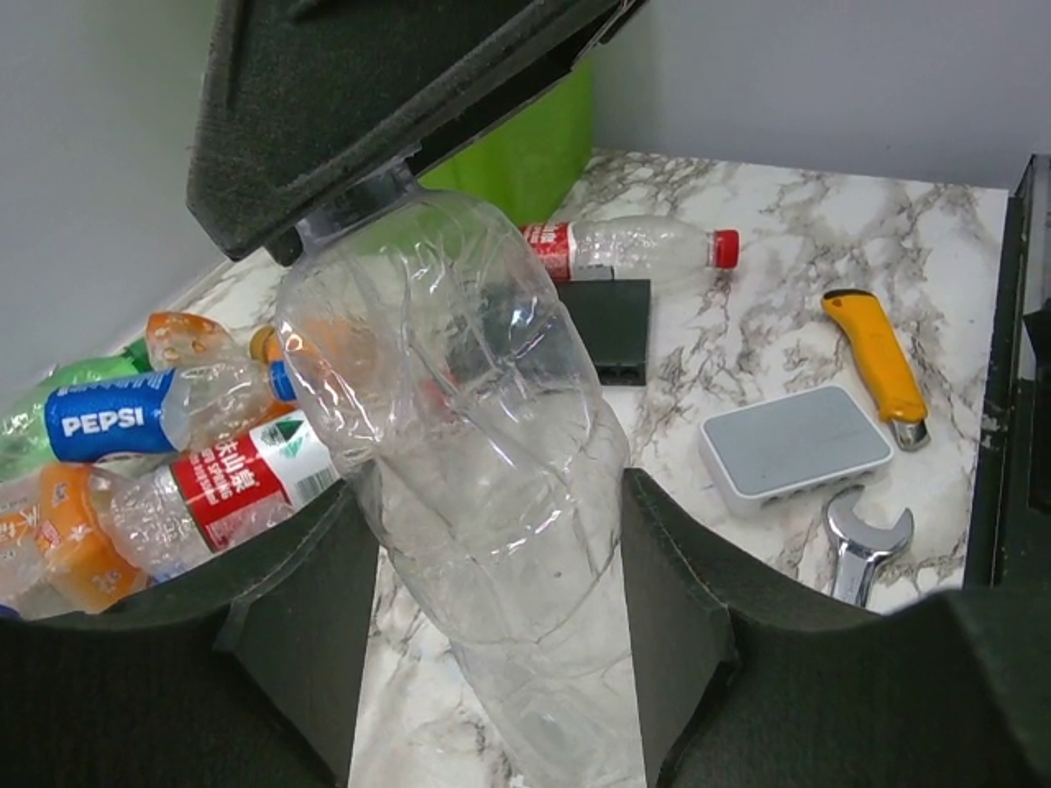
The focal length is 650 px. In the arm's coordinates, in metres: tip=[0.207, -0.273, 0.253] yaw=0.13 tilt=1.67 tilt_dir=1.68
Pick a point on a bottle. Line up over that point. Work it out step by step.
Bottle: pixel (444, 373)
Where the gripper would land: (501, 483)
Error right in the image ~ -0.004 m
Error up in the image ~ 0.002 m
Image right, in the arm's axes = (cos(yaw), sin(yaw)) = (cos(0.13), sin(0.13)) = (0.992, 0.130)
Image up, in the arm's axes = (-sin(yaw), cos(yaw)) = (-0.130, 0.992)
Move = error right * image right + error up * image up = -0.004 * (0.992, 0.130) + 0.002 * (-0.130, 0.992) = (-0.004, 0.001) m
Target = tip + move = (0.207, -0.273) + (-0.004, 0.001) = (0.203, -0.272) m
Length of the move = sqrt((-0.004)**2 + 0.001**2) = 0.004 m
Lined up already (within 0.02 m)? 0.004 < 0.02, so yes
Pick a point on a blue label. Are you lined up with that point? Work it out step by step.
Blue label: pixel (100, 419)
Where the gripper would land: (501, 483)
Error right in the image ~ -0.311 m
Error up in the image ~ 0.210 m
Image right, in the arm's axes = (cos(yaw), sin(yaw)) = (cos(0.13), sin(0.13)) = (0.992, 0.130)
Image up, in the arm's axes = (-sin(yaw), cos(yaw)) = (-0.130, 0.992)
Move = error right * image right + error up * image up = -0.311 * (0.992, 0.130) + 0.210 * (-0.130, 0.992) = (-0.336, 0.168) m
Target = tip + move = (0.207, -0.273) + (-0.336, 0.168) = (-0.129, -0.105) m
Length of the move = sqrt((-0.336)**2 + 0.168**2) = 0.376 m
Lined up (within 0.02 m)? 0.376 >= 0.02, so no
